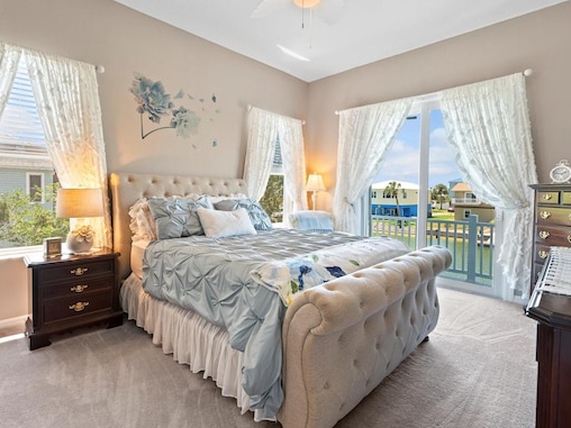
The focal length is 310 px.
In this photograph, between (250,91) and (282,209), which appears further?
(282,209)

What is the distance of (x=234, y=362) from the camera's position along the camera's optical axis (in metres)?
1.77

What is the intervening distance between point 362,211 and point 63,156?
395 cm

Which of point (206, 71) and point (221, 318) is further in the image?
point (206, 71)

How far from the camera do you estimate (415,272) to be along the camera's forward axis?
6.25 feet

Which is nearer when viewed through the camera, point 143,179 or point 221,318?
point 221,318

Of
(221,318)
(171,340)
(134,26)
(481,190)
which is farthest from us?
(481,190)

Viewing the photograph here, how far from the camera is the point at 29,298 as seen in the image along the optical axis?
7.78 feet

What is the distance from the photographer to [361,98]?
15.1ft

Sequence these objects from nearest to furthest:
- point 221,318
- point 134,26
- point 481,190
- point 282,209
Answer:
point 221,318
point 134,26
point 481,190
point 282,209

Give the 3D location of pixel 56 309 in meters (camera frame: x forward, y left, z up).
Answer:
(2.33, 1.80, -0.75)

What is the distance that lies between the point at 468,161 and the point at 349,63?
215 centimetres

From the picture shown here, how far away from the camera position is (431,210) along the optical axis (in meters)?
4.28

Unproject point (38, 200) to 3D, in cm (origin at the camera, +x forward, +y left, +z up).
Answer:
(266, 227, 13)

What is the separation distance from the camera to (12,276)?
8.31 ft

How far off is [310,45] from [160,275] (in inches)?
131

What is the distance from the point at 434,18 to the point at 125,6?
10.7ft

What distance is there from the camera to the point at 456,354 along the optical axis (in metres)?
2.45

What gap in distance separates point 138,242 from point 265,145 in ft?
7.65

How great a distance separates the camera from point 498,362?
93.2 inches

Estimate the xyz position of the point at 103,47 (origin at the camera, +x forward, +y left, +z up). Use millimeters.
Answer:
(2834, 1798, 1646)

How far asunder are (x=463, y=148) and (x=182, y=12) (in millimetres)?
3531

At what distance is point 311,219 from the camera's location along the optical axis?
4.15m
